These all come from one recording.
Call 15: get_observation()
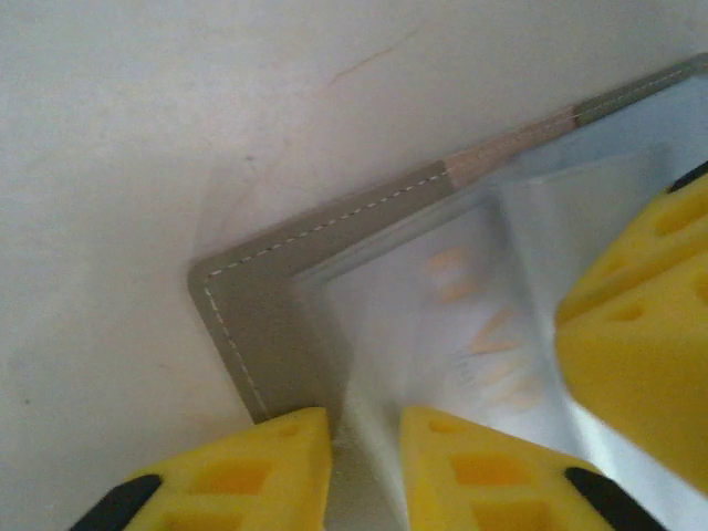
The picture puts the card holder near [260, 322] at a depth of 9 cm.
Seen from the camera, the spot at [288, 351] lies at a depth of 9 cm.
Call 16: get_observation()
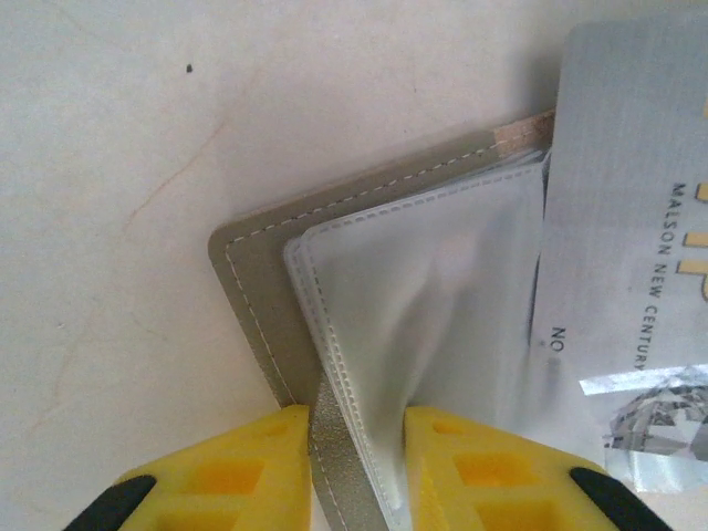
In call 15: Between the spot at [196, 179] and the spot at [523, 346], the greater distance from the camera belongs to the spot at [523, 346].
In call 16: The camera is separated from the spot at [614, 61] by 7 cm.
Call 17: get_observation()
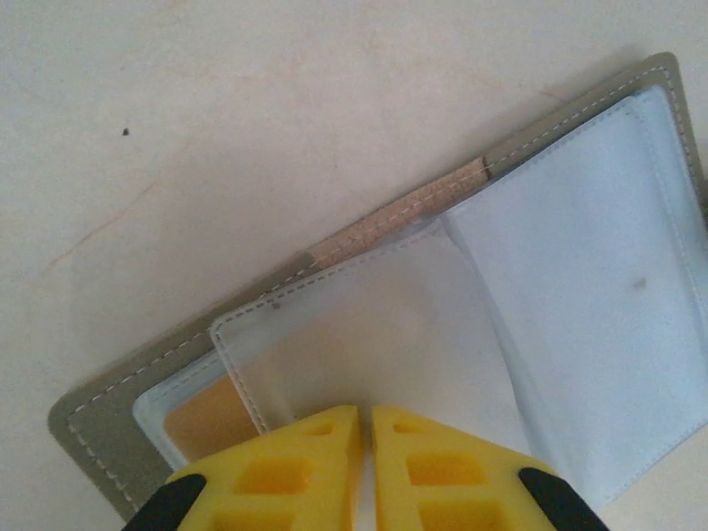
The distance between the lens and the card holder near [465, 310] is 10 cm.
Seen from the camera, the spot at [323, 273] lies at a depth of 9 cm.
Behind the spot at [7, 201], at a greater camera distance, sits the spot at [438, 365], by 2 cm.
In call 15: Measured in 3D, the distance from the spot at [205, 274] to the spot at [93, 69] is 4 cm.
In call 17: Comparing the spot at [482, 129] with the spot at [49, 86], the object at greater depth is the spot at [482, 129].
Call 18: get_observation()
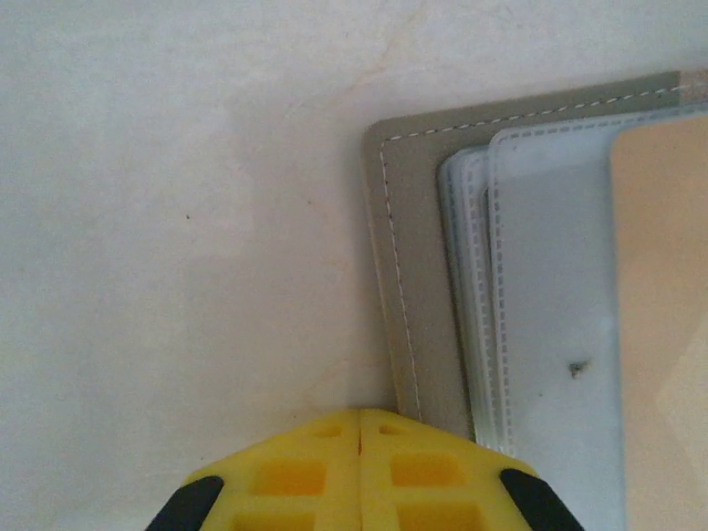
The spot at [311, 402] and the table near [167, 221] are 4 cm apart.
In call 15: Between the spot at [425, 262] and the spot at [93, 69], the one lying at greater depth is the spot at [425, 262].
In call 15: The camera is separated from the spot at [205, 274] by 8 cm.
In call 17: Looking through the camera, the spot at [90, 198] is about 8 cm away.
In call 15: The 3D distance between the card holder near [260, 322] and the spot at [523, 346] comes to 7 cm.
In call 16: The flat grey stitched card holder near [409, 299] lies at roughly 8 cm from the camera.
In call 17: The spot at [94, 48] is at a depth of 8 cm.
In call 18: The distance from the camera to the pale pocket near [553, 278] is 7 cm.
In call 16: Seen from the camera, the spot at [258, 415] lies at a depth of 9 cm.
